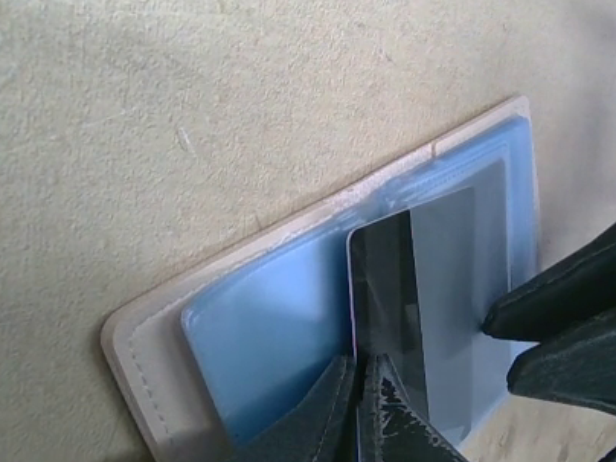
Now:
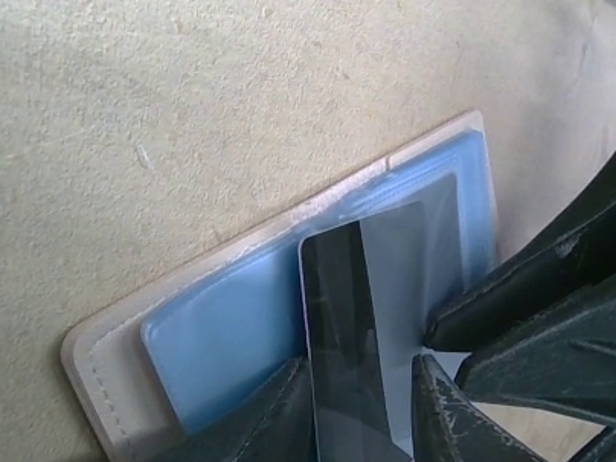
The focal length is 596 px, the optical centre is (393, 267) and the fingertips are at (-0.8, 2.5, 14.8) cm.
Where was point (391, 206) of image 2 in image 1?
[442, 193]
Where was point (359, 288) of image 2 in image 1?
[405, 281]
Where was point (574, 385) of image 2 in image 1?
out of view
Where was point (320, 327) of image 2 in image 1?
[366, 322]
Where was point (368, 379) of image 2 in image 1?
[412, 379]
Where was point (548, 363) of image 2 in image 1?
[606, 366]
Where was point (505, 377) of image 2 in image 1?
[559, 376]
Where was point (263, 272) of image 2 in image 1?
[304, 260]
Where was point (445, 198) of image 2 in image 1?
[494, 186]
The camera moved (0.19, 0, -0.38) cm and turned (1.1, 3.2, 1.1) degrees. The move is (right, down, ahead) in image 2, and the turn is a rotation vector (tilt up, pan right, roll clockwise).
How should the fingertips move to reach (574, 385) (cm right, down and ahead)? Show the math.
Match in image 1: out of view, so can't triangulate
Estimated depth ~ 18.2 cm
Right of the camera = (x - centre x) * depth / focal length = (574 - 393) * 18.2 / 596 = 5.5 cm
Down from the camera = (y - centre y) * depth / focal length = (385 - 267) * 18.2 / 596 = 3.6 cm
From the fingertips = (right, down, depth) - fingertips = (5.5, 3.6, 18.2) - (-0.8, 2.5, 14.8) = (6.3, 1.1, 3.4) cm
Between the fingers? no
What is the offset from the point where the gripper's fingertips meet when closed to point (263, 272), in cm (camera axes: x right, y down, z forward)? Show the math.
Match in image 1: (304, 260)
Lens distortion: small
Without the rotation = (304, 260) rotated by (-1.1, -3.2, -1.1) degrees = (270, 273)
Shift in x = 270 - 263 = 7 px, too small to triangulate
Estimated depth ~ 14.1 cm
Right of the camera = (x - centre x) * depth / focal length = (263 - 393) * 14.1 / 596 = -3.1 cm
Down from the camera = (y - centre y) * depth / focal length = (272 - 267) * 14.1 / 596 = 0.1 cm
From the fingertips = (right, down, depth) - fingertips = (-3.1, 0.1, 14.1) - (-0.8, 2.5, 14.8) = (-2.3, -2.4, -0.7) cm
Between the fingers? no
